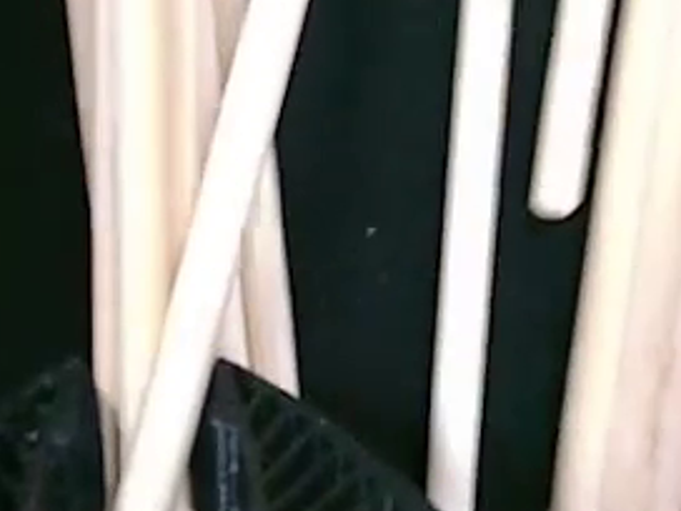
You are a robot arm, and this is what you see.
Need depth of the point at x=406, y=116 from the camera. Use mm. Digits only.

142

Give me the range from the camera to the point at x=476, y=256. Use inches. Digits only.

6

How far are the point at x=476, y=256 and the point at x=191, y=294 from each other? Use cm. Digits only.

4

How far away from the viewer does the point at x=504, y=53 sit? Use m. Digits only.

0.14

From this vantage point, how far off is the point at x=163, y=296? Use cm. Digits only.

13

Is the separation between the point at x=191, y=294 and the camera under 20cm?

yep

